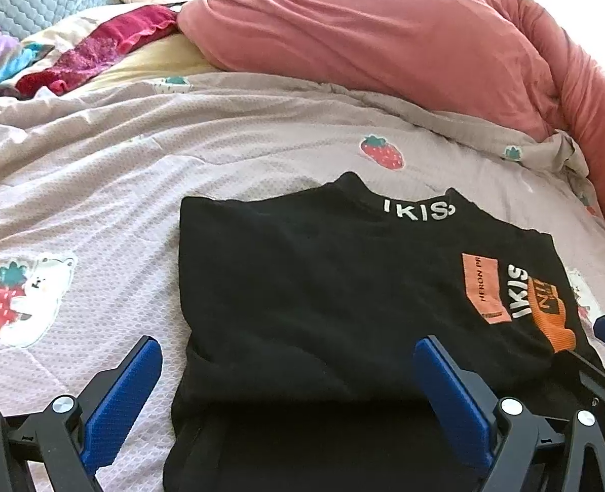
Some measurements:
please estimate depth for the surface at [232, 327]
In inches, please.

6.9

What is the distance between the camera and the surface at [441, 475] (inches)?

5.2

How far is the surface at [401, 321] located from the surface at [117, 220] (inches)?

9.4

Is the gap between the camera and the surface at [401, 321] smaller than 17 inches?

yes

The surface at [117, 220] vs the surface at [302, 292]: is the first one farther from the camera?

yes

